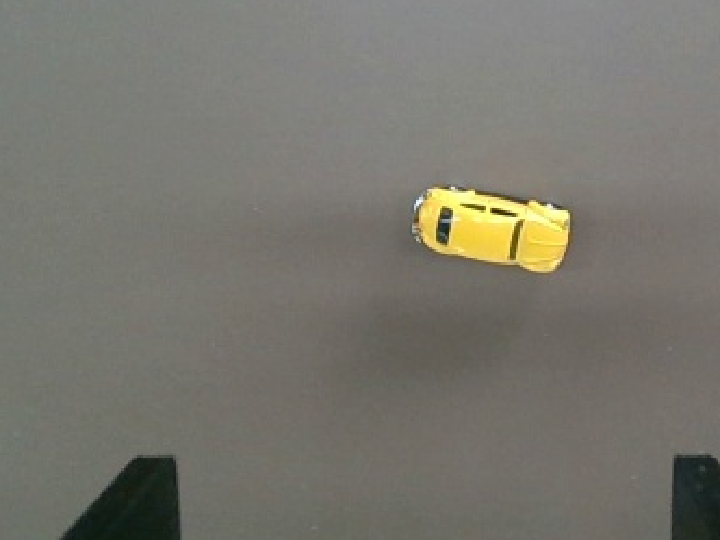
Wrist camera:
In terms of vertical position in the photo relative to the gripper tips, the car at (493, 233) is further up.
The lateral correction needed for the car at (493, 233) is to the right.
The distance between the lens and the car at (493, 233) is 57.4 centimetres.
